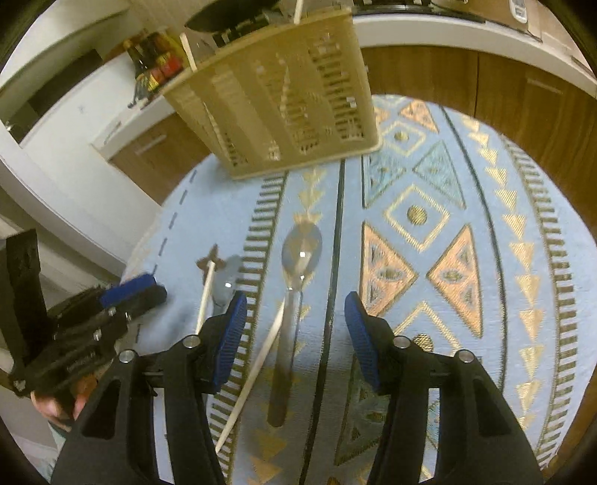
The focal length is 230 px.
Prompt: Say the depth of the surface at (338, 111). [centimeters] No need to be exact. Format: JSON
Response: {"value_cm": 18}

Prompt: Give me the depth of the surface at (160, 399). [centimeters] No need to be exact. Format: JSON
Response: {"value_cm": 16}

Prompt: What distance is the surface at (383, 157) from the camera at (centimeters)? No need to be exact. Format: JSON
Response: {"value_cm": 20}

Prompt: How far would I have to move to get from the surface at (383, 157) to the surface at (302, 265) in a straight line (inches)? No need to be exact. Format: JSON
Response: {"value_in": 5}

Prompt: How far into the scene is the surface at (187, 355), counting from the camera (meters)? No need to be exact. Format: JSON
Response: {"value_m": 0.07}

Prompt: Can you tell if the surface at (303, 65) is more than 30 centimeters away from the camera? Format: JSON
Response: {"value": false}

